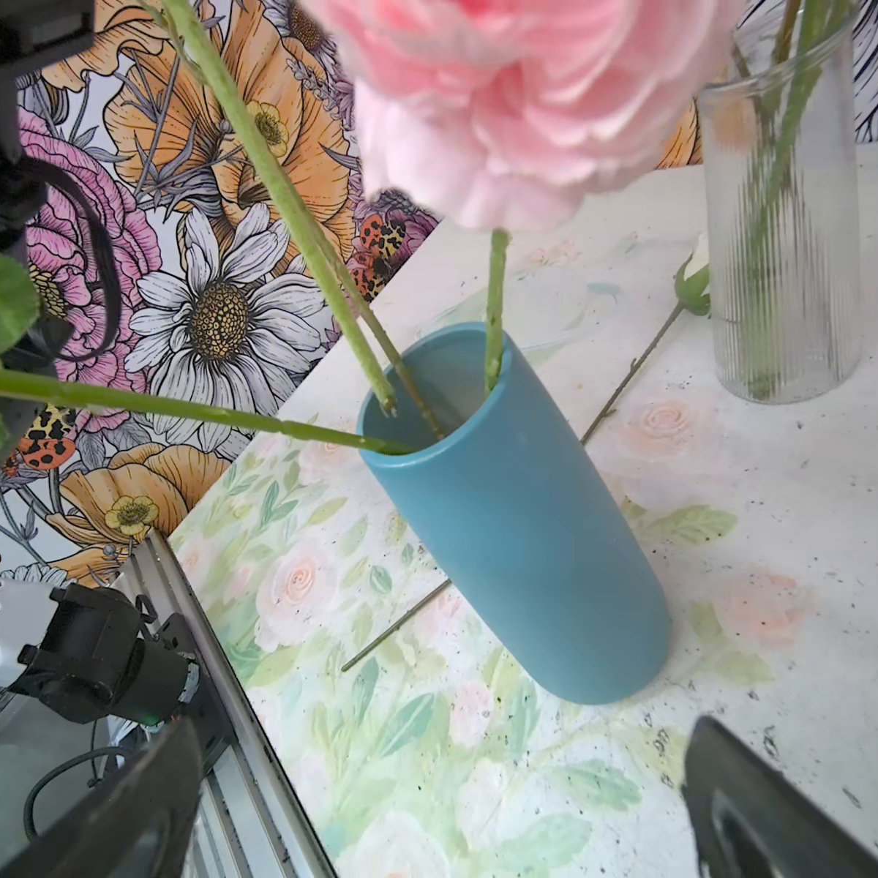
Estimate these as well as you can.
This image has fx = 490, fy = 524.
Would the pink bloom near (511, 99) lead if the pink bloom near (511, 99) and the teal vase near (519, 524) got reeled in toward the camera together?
yes
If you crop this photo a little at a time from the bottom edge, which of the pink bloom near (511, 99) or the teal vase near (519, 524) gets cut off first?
the teal vase
